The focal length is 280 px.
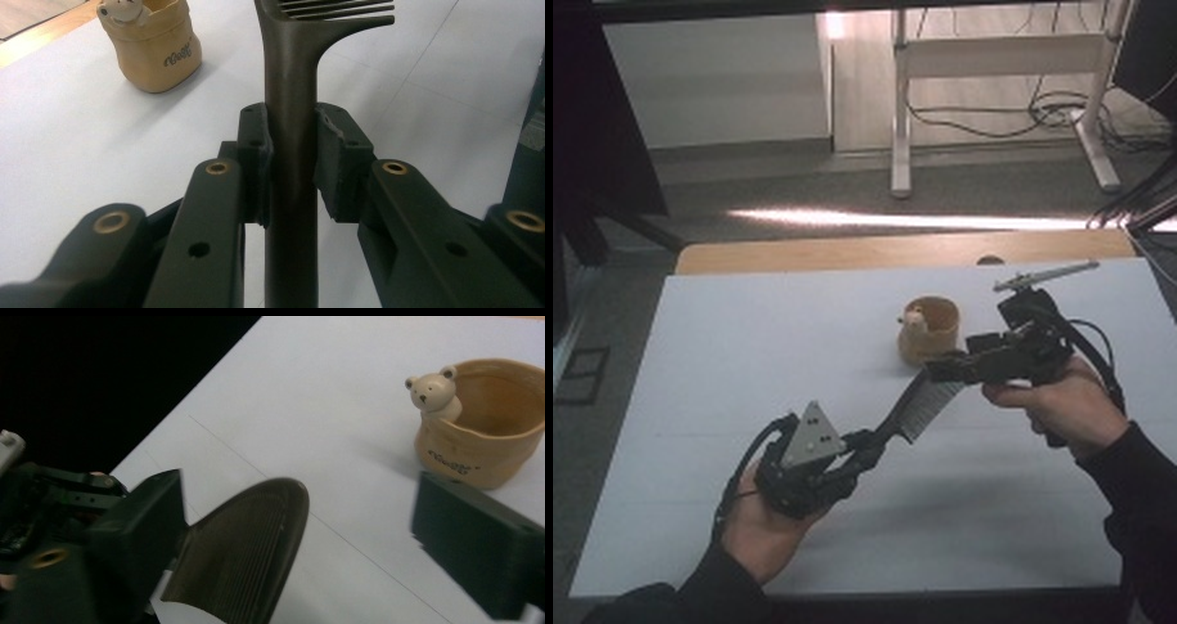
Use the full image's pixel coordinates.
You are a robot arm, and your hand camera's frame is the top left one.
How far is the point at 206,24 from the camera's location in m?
0.361

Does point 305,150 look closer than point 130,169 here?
Yes

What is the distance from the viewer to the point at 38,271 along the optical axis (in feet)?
0.628

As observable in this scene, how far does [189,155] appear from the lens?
0.243 metres

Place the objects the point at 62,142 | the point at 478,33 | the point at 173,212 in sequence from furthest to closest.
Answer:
the point at 478,33, the point at 62,142, the point at 173,212

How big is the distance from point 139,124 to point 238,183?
0.229m

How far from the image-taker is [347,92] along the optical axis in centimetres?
28.0

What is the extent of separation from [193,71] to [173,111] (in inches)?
2.09

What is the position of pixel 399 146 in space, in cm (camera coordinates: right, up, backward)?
(11.2, 0.6, -24.2)

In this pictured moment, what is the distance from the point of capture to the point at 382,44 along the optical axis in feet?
1.065

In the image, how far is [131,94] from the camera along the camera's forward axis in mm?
289

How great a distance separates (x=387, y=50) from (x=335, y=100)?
10.5cm

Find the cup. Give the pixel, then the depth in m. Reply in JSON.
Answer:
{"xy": [152, 44], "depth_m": 0.246}

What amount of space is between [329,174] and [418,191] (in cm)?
2.9

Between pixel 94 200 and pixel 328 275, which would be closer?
pixel 328 275

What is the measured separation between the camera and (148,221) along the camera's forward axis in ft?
0.218

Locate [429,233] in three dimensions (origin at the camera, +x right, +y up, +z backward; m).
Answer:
(0.033, -0.017, -0.057)

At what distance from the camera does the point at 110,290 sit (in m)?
0.049
